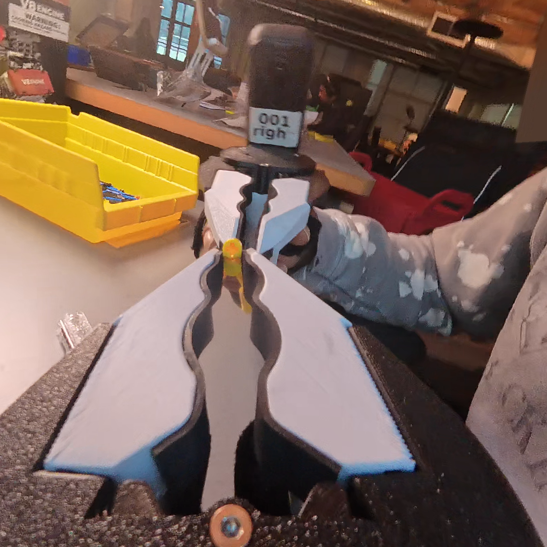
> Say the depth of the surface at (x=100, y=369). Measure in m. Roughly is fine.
0.08 meters, roughly.
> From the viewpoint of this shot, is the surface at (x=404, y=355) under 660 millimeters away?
Yes
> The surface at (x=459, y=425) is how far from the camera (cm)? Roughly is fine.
Estimated at 7 centimeters.
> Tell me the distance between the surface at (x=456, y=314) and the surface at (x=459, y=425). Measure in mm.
Close to 402 millimeters.
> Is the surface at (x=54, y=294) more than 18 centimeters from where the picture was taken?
Yes
